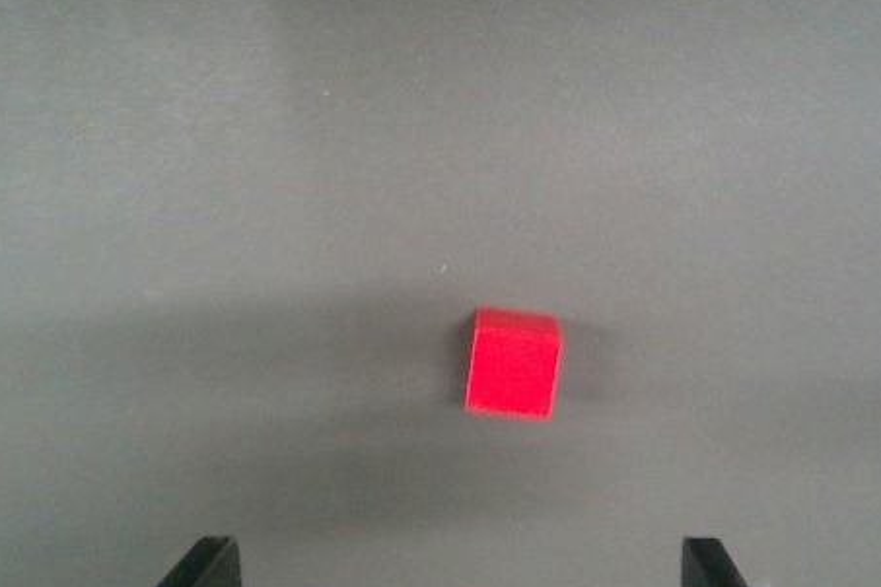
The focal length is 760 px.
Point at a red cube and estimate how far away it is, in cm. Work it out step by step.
Pixel: (514, 366)
Endpoints: (508, 417), (521, 313)
Size in pixels = √((521 - 508)² + (417 - 313)²) = 105 px
Actual size ≈ 4.3 cm
Depth = focal length · actual size / size in pixels = 760 · 4.3 / 105 = 31.1 cm
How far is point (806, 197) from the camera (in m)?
0.319
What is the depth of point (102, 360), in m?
0.332
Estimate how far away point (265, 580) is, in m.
0.354
